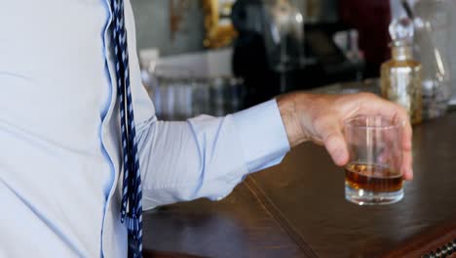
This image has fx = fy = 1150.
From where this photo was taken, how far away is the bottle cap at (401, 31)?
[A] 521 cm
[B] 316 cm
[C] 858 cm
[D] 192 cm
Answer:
D
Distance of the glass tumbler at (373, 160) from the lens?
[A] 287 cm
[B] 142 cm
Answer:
B
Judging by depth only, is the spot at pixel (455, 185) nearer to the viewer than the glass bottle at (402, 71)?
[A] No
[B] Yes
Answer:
B
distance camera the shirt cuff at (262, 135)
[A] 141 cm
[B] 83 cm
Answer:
A
